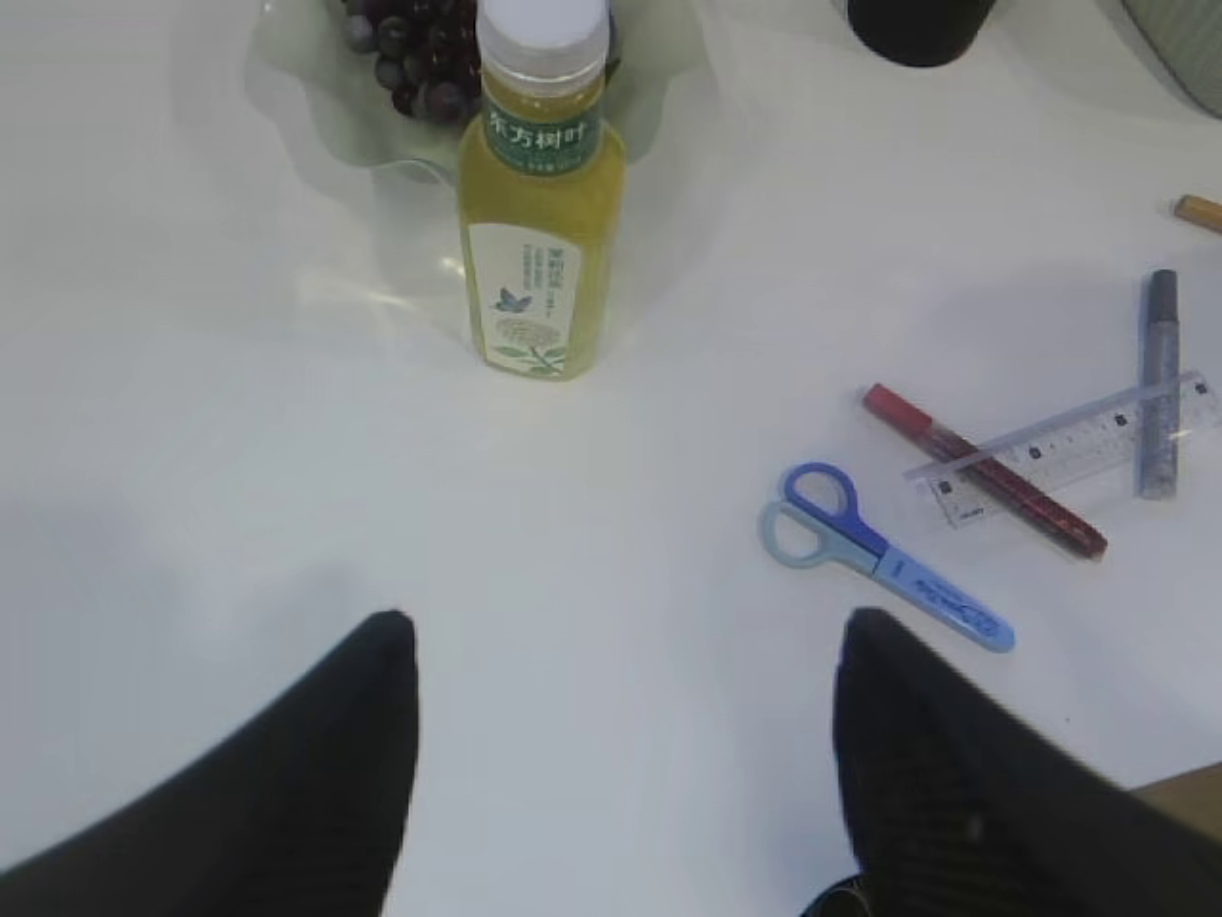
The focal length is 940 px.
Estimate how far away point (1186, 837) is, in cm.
7.1
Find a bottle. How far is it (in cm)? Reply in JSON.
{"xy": [541, 157], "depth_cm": 31.7}
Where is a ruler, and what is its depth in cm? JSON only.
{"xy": [1062, 449], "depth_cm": 45.7}
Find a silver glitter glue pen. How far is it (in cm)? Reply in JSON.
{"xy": [1159, 362], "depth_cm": 48.0}
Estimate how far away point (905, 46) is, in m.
0.548
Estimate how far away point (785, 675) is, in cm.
41.6
